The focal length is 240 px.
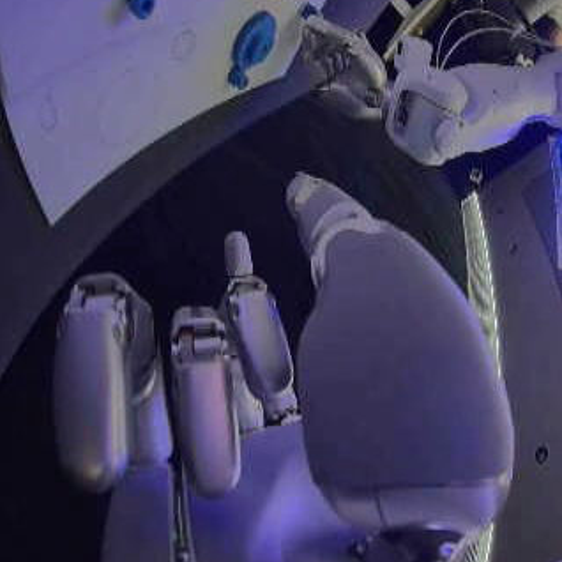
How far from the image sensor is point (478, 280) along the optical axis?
164.4cm

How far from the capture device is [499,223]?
1654mm

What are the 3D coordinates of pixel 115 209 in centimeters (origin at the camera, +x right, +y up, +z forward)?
(-20.9, 7.2, 25.8)

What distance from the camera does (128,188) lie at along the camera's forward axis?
25.9 centimetres

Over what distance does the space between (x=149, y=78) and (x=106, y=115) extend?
0.141ft

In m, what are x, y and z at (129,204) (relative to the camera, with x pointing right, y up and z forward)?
(-0.202, 0.081, 0.279)

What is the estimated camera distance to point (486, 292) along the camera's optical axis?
1.501 m

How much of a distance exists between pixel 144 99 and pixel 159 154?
0.114 m

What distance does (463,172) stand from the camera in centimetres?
208.5

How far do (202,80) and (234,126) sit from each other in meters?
0.194

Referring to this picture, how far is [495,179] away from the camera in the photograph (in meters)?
1.916

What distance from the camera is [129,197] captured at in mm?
271

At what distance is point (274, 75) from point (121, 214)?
0.983 ft

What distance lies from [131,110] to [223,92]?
0.473ft

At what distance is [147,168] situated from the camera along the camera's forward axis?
0.272 m

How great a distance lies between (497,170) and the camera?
188.9 centimetres

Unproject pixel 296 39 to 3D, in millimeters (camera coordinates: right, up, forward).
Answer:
(17, 304, 303)
